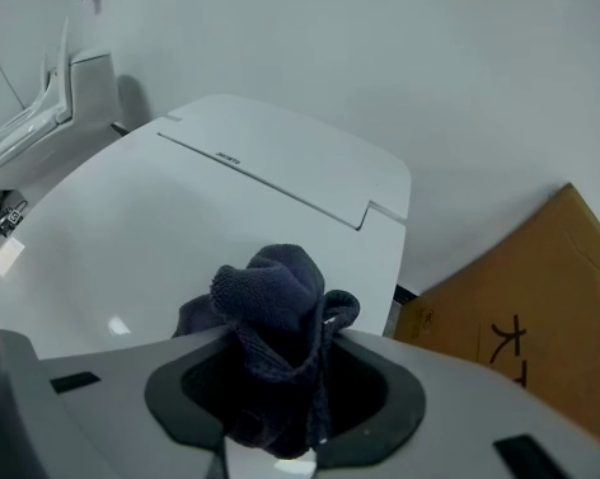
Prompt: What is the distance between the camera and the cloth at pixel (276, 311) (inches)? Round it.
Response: about 3 in

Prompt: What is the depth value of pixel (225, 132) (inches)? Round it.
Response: about 9 in

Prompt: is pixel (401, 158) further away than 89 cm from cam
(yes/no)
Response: no

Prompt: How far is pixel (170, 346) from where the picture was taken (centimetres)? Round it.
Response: about 7 cm

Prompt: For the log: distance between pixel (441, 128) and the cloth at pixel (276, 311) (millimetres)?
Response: about 434 mm

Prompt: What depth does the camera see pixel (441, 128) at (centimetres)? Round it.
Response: about 30 cm

